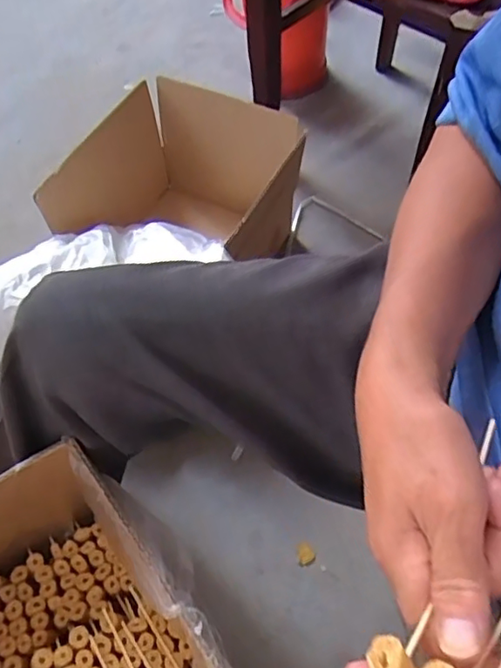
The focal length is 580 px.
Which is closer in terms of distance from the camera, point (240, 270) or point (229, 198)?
point (240, 270)

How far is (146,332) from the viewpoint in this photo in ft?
1.259

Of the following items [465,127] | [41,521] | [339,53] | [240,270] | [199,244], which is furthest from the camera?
[339,53]

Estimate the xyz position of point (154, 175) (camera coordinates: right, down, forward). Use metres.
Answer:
(-0.185, -0.305, 1.111)

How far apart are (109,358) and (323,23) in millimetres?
1279

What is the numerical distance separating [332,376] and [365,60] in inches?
50.11

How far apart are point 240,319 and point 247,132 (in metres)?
0.933

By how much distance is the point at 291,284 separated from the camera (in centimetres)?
42.5

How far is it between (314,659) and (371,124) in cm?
104.2

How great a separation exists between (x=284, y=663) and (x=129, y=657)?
272mm

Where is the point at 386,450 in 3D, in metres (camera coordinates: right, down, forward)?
(0.065, 0.056, 0.283)

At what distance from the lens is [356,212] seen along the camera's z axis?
1137 millimetres

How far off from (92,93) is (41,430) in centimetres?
114.0

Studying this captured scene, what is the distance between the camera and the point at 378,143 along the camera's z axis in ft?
4.138

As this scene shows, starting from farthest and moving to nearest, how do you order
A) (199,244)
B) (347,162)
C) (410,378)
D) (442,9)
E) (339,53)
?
(339,53) → (347,162) → (199,244) → (442,9) → (410,378)

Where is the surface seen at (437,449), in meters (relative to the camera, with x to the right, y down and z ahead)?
(0.086, 0.054, 0.272)

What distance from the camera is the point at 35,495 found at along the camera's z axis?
1.724 feet

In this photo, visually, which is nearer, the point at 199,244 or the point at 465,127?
the point at 465,127

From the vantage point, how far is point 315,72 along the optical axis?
1393 mm

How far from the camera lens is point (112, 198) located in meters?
1.056

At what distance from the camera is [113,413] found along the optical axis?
0.422 meters

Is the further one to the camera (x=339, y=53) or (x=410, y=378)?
(x=339, y=53)

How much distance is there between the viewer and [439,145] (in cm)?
41.0
